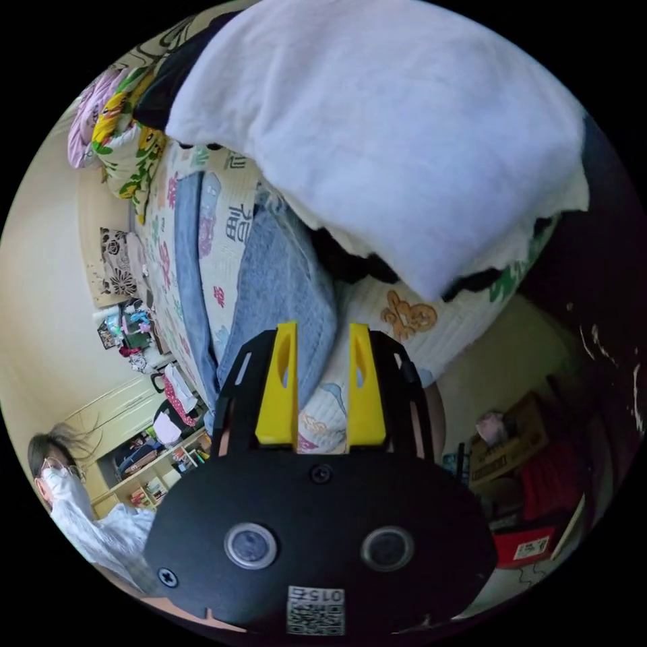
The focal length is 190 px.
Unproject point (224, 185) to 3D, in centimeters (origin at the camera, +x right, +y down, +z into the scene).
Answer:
(-15.4, -21.6, 21.8)

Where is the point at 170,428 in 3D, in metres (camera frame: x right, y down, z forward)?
(-1.428, 0.932, 1.260)

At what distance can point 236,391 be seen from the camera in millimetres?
74

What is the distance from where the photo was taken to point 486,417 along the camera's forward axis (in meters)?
0.496

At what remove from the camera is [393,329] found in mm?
172

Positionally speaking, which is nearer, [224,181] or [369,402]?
[369,402]

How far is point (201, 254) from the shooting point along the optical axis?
0.307 m

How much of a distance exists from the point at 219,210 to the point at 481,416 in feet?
3.147

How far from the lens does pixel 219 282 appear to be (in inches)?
11.85

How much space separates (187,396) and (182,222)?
1380 millimetres

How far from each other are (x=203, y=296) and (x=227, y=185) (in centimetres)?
23.5

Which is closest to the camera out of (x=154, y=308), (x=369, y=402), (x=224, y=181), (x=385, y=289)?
(x=369, y=402)

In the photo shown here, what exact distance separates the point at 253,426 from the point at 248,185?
0.270 metres

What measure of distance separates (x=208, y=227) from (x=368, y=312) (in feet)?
1.004

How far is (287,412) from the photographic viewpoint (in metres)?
0.067

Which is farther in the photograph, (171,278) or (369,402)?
(171,278)

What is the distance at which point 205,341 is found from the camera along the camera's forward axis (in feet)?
1.313

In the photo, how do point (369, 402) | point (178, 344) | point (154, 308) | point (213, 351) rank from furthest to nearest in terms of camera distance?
point (154, 308) → point (178, 344) → point (213, 351) → point (369, 402)

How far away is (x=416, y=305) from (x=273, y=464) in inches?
6.08

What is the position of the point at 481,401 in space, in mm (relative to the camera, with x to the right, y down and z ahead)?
(564, 265, 520)

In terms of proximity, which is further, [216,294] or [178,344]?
[178,344]

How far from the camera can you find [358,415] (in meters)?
0.067

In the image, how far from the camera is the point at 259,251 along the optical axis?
8.20 inches
